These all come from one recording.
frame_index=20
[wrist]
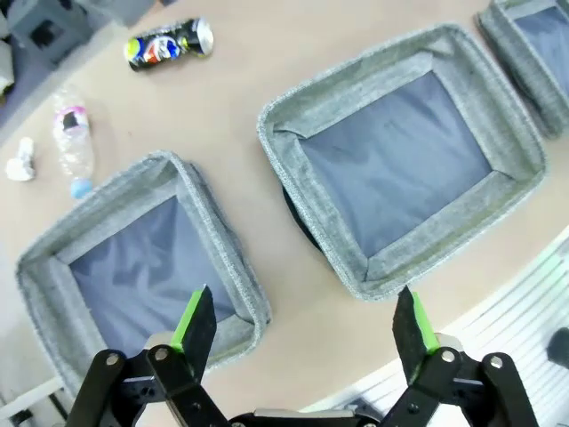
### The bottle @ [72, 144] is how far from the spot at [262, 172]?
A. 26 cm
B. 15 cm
A.

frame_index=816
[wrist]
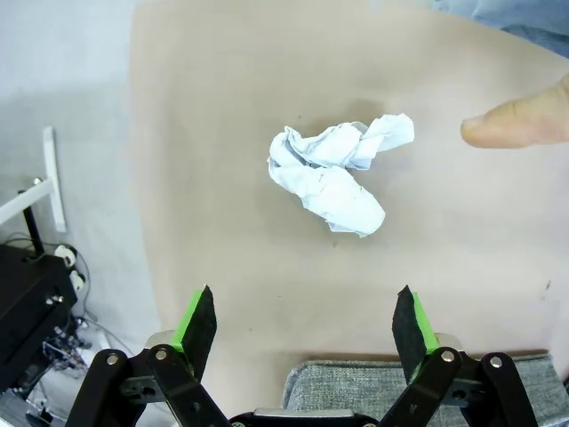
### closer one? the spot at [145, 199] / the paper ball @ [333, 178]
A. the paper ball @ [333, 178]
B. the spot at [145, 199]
A.

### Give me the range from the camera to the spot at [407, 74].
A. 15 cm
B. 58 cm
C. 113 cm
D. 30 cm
A.

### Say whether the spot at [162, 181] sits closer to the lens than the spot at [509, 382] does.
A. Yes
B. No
B.

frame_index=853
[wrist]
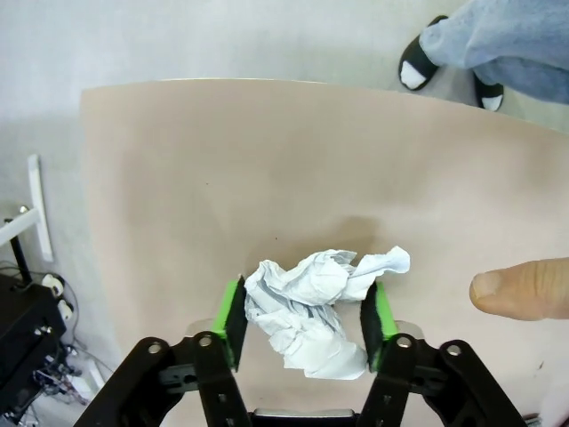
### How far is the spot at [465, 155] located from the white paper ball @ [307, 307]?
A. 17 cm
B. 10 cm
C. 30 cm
B.

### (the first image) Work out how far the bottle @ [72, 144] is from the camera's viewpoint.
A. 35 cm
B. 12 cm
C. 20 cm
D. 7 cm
A.

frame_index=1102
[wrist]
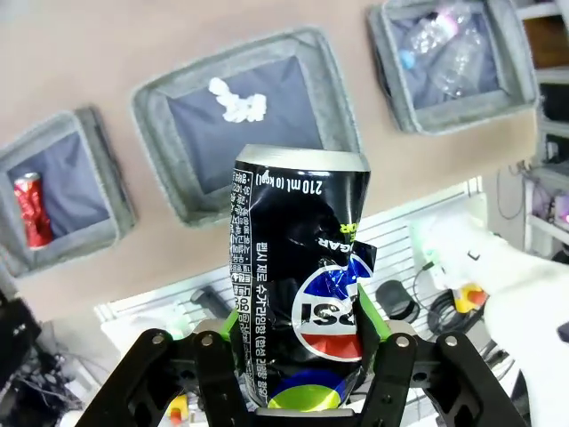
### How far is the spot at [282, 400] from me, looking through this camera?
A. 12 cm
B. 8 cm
A.

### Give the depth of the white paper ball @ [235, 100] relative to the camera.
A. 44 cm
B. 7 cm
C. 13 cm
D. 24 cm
A.

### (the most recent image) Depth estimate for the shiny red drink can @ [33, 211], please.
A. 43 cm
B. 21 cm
A.

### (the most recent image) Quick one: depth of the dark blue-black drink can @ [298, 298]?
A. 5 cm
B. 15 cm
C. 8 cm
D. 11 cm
D.

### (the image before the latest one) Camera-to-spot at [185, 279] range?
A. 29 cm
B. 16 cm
B.

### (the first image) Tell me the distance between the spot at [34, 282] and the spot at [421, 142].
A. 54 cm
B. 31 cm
A.

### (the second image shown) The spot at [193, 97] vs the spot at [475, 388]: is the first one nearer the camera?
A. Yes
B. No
B.

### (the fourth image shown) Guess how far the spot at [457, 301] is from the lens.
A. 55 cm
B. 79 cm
B.

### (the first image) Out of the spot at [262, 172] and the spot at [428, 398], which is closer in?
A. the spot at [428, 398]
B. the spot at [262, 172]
A.

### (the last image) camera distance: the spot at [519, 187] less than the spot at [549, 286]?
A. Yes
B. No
B.

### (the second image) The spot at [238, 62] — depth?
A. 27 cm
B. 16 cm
B.

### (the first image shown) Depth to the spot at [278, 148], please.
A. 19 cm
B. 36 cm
B.

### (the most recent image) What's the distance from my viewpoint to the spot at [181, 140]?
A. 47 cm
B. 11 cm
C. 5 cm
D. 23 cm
A.

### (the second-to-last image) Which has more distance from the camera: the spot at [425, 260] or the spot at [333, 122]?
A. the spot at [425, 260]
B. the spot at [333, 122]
A.

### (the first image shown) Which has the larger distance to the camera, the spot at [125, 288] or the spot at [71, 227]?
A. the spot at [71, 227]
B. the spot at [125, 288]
B.

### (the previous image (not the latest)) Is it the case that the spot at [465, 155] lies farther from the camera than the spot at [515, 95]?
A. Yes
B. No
B.

